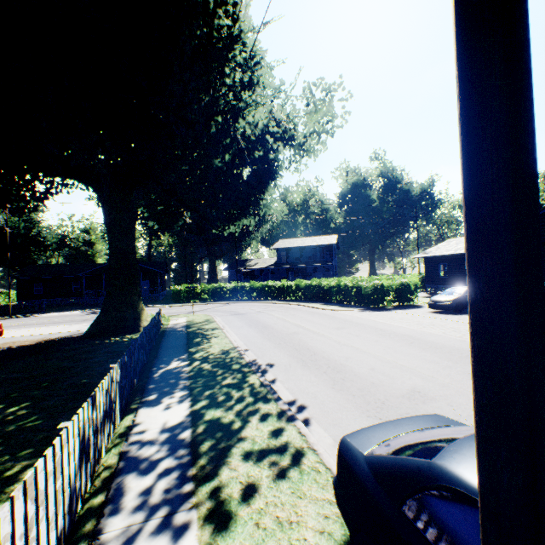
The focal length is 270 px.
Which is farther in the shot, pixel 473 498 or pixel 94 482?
pixel 94 482

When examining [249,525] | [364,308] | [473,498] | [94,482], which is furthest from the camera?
[364,308]

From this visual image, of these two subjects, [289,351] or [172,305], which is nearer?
[289,351]

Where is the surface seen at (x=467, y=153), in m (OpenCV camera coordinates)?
(0.71, -0.43, 0.99)

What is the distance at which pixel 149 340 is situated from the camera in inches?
443

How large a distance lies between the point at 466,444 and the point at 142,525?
3.73 metres

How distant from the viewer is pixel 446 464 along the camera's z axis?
2.05m

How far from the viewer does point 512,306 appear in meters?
0.89

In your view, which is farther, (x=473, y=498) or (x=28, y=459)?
(x=28, y=459)

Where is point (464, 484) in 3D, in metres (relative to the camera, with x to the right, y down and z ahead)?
(1.31, 1.45, 1.86)

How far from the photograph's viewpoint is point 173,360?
10039 mm

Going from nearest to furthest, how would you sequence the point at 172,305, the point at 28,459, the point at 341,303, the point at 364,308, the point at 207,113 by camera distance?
1. the point at 28,459
2. the point at 207,113
3. the point at 364,308
4. the point at 341,303
5. the point at 172,305

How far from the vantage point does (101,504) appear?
3.65m

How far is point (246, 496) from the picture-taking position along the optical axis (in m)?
3.66

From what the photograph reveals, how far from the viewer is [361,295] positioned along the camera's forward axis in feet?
77.5

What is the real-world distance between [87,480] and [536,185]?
5.71 meters

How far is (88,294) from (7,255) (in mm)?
19770

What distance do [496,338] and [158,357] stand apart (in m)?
11.4

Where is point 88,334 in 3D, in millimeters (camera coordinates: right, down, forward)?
(-10381, 3476, 15344)

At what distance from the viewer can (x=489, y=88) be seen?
3.01 feet

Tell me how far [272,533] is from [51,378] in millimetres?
9379

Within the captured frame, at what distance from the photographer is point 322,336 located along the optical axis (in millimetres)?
13102

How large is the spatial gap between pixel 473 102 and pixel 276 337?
42.7 ft
